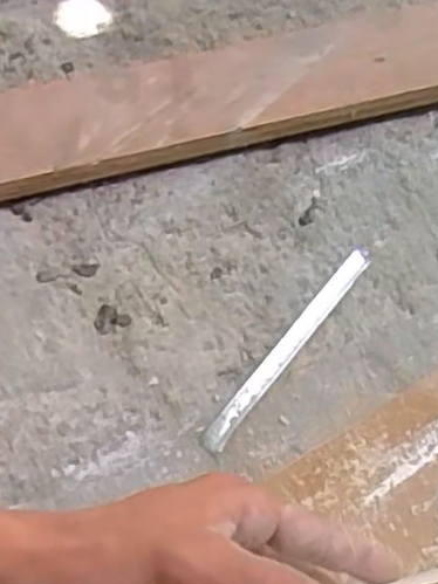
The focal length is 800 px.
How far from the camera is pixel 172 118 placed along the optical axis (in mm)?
614

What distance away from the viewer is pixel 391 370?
0.517 metres

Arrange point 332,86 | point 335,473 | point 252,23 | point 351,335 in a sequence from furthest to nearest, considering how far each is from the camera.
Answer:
point 252,23 → point 332,86 → point 351,335 → point 335,473

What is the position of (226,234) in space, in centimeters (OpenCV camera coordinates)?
(0.6, -4.1, 59.0)

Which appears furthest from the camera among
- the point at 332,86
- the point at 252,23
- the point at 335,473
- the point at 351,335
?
the point at 252,23

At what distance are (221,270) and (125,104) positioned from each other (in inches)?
6.13

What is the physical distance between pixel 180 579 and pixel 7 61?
55.9cm

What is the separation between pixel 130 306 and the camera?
0.566 metres

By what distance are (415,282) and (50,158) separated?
280 millimetres

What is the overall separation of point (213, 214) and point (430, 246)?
161 mm

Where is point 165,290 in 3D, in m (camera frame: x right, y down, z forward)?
(-0.037, 0.000, 0.568)

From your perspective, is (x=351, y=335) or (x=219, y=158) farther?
(x=219, y=158)

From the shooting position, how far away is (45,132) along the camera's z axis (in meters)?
0.626

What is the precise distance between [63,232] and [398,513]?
1.045ft

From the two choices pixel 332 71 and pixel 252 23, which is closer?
pixel 332 71

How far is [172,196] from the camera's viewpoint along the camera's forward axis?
615 mm

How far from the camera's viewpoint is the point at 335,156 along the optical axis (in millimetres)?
621

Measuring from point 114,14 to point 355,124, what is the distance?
9.73 inches

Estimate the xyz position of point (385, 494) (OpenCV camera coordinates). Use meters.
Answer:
(0.098, 0.120, 0.459)

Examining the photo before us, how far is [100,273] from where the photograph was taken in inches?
22.99

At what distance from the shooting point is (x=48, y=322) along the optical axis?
56.2cm

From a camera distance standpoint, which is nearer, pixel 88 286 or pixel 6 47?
pixel 88 286

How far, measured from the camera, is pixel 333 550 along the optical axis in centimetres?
33.1
